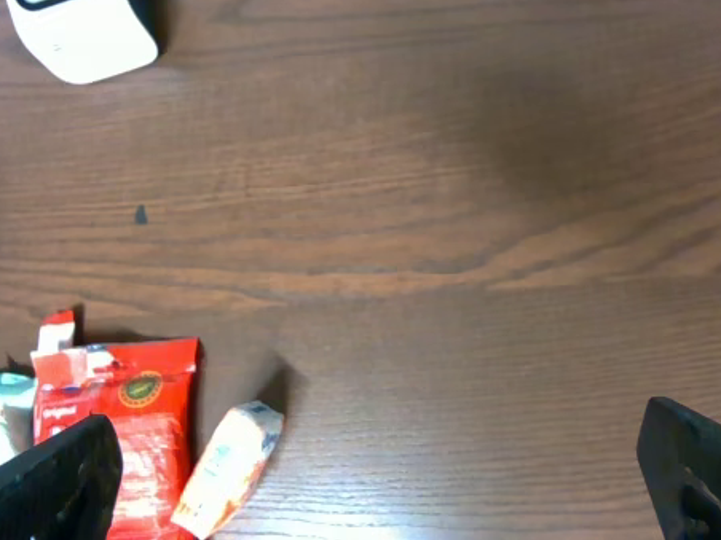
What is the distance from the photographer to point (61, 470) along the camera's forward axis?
7.9cm

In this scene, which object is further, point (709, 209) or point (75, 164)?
point (75, 164)

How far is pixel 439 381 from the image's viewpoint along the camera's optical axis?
341 millimetres

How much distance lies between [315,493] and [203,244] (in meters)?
0.193

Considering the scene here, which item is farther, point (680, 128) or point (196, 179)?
point (196, 179)

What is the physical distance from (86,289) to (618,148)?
40.0cm

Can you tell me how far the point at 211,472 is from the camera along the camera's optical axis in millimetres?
302

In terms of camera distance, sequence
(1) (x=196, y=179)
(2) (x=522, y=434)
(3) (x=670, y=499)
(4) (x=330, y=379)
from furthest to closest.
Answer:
1. (1) (x=196, y=179)
2. (4) (x=330, y=379)
3. (2) (x=522, y=434)
4. (3) (x=670, y=499)

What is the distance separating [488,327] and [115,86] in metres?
0.354

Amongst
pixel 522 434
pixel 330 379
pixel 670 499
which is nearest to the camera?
pixel 670 499

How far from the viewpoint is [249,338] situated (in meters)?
0.368

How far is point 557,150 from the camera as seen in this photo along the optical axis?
13.96 inches

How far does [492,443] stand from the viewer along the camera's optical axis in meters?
0.329

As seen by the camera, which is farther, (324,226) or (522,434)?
(324,226)

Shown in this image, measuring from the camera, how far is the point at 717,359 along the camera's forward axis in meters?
0.315

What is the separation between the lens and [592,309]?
13.08 inches

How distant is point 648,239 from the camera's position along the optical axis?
0.334 m

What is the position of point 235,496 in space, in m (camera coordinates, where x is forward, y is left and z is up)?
(0.306, 0.074, -0.133)

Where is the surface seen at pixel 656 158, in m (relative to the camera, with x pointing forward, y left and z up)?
(0.342, -0.199, 0.075)

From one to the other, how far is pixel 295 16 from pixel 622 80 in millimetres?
250

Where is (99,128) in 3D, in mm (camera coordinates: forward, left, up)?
(421, 212, 116)

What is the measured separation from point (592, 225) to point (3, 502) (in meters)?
0.345

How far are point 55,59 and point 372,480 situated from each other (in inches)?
15.45
